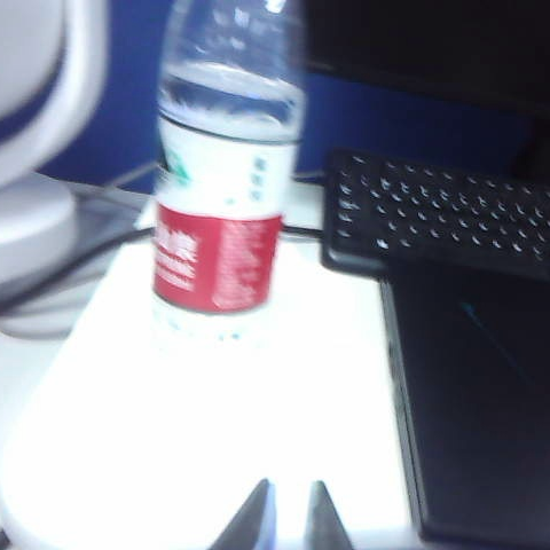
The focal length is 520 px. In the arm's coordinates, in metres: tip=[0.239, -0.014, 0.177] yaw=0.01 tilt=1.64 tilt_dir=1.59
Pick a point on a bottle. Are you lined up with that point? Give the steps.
Bottle: at (225, 183)
Where the gripper would land if it went straight down: below the picture
Gap right in the picture: about -0.046 m
Gap up in the picture: about 0.157 m
Picture right, in the arm's axes = (cos(yaw), sin(yaw)) = (cos(0.01), sin(0.01)) = (1.000, 0.010)
Picture up, in the arm's axes = (-sin(yaw), cos(yaw)) = (-0.010, 1.000)
Move = gap right * picture right + gap up * picture up = -0.046 * (1.000, 0.010) + 0.157 * (-0.010, 1.000) = (-0.048, 0.157) m
Target = tip + move = (0.239, -0.014) + (-0.048, 0.157) = (0.191, 0.143) m
Length of the move = sqrt((-0.048)^2 + 0.157^2) = 0.164 m
Lined up (within 0.02 m)? 0.164 >= 0.02, so no
